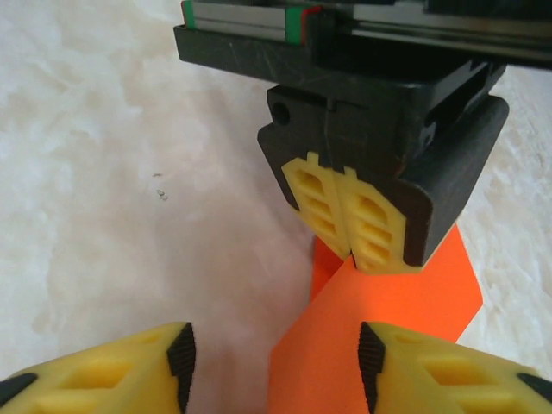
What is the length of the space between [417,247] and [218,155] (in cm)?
11.7

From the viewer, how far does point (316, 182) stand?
0.10m

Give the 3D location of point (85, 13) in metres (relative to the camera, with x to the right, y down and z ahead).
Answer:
(-0.095, -0.098, 0.167)

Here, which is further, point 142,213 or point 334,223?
point 142,213

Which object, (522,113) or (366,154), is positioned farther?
(522,113)

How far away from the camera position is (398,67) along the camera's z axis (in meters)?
0.06

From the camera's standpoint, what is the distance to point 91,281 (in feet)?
0.42

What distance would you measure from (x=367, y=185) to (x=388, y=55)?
2.8 centimetres

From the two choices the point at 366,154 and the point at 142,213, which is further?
the point at 142,213

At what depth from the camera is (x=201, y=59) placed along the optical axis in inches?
3.43

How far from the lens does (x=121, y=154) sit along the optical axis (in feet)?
0.49

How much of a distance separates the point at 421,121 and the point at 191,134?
133mm

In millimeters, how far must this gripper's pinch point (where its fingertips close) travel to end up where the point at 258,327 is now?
62

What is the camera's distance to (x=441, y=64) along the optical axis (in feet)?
0.21

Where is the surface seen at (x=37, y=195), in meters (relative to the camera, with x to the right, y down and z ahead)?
(-0.092, -0.006, 0.129)

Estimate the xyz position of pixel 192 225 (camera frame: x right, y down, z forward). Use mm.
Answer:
(-38, 7, 155)

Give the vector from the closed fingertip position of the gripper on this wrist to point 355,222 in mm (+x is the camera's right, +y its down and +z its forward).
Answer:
(22, -32, 5)

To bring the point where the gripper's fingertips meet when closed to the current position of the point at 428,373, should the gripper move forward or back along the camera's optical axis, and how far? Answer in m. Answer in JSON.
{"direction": "back", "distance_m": 0.028}

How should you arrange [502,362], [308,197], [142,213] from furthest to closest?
1. [142,213]
2. [308,197]
3. [502,362]

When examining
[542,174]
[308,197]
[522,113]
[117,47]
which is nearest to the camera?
[308,197]

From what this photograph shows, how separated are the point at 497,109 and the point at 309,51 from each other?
0.200ft

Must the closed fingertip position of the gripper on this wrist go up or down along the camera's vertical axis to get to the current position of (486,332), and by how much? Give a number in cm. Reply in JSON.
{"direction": "down", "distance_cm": 4.7}

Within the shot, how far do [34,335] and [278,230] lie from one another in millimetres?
108

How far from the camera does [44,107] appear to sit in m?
0.14

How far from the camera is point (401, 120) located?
60 millimetres

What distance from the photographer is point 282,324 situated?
159 mm
